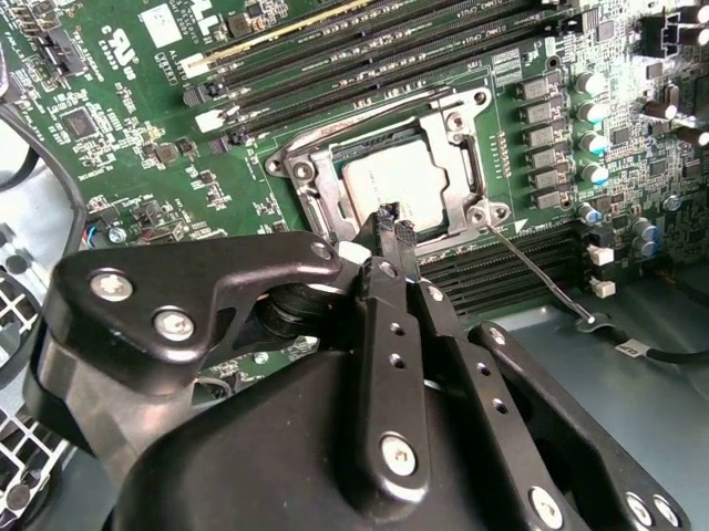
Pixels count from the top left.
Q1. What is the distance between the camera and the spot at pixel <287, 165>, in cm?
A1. 19.5 centimeters or so.

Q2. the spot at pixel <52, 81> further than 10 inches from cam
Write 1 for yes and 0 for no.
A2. 0

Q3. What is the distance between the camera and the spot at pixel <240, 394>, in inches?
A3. 2.9 inches or so.

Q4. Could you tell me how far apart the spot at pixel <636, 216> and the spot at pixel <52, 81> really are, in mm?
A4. That's roughly 273 millimeters.

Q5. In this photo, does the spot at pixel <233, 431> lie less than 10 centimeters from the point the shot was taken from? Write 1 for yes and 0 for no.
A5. 1

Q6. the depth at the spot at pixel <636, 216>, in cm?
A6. 21.5 centimeters, roughly.

